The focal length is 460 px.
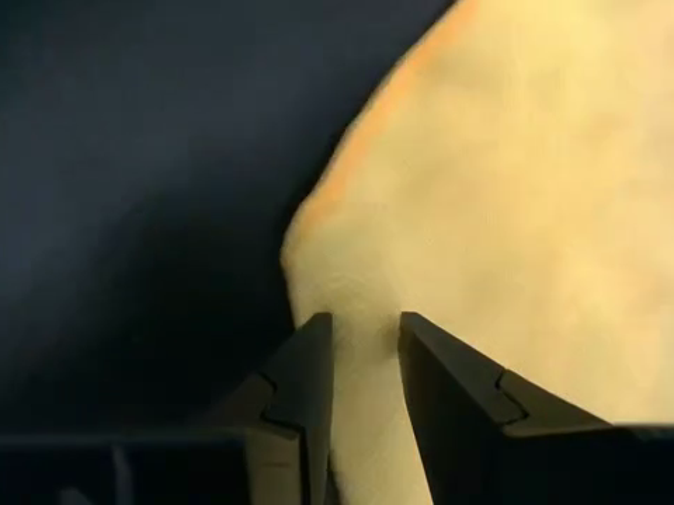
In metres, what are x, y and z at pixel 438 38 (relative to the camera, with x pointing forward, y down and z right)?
(0.128, -0.060, 0.028)

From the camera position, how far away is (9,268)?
0.320ft

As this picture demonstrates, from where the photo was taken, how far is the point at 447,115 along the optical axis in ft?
0.42

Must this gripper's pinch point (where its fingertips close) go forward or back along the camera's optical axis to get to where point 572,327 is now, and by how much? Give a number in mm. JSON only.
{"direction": "forward", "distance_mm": 32}

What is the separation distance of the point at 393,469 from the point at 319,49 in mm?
115

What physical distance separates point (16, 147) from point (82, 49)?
2.7 cm

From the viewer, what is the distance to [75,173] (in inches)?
4.03

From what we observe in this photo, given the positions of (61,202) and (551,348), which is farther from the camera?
(551,348)

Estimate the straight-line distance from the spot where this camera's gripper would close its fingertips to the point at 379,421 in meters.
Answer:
0.03

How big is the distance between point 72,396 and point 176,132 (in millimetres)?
66

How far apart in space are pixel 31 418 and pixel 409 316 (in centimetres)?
8.8

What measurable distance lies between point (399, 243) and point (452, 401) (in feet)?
0.18

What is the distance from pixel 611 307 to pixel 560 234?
31 mm

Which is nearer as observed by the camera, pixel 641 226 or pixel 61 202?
pixel 61 202

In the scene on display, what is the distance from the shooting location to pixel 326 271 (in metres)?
0.12

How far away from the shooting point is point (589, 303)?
14.4 centimetres

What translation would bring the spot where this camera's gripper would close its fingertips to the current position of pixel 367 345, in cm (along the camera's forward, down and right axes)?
(1.0, 0.4, 0.0)

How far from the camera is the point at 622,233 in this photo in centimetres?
14.9

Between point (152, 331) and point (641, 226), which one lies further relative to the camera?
point (641, 226)

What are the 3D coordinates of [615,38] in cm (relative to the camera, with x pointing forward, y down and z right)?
(14.7, -6.9, 8.9)

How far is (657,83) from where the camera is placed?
153 mm

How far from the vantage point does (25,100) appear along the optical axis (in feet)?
0.33

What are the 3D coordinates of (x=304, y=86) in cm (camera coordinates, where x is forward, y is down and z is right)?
(12.2, -4.5, -0.9)

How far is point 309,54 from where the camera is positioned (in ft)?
0.40

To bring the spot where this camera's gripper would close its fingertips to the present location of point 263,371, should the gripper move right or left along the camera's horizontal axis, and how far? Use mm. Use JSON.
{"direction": "left", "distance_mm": 20}
